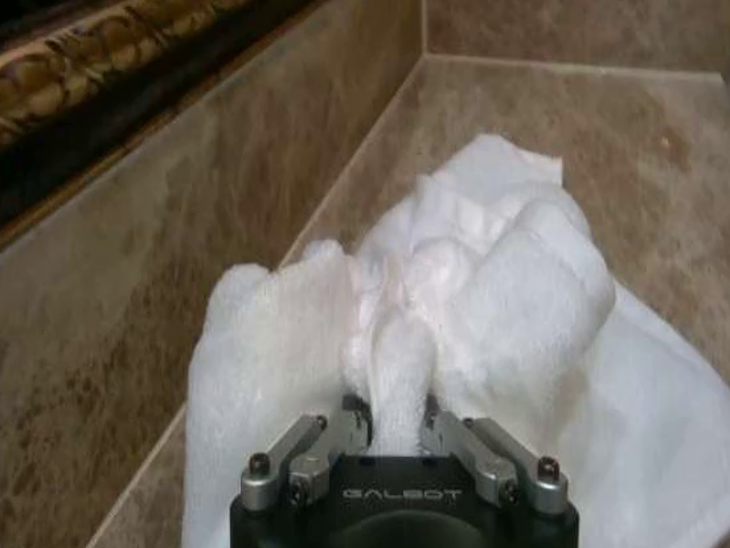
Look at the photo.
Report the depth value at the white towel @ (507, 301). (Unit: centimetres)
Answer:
The depth is 19.6 centimetres.
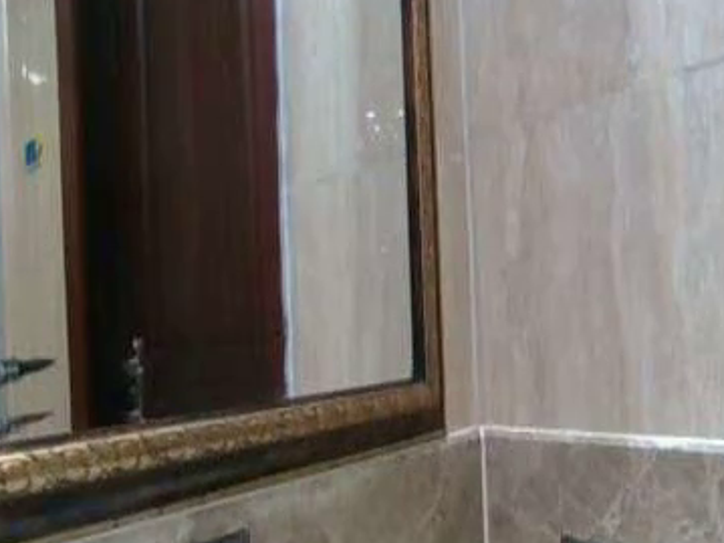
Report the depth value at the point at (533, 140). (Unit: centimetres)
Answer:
The depth is 79.6 centimetres.
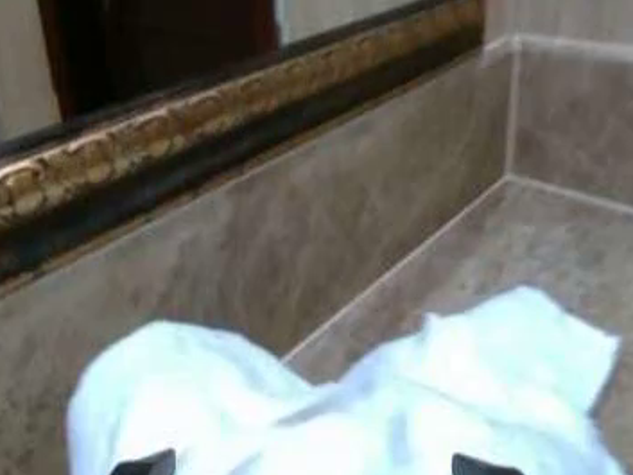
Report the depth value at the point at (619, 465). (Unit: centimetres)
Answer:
The depth is 36.2 centimetres.
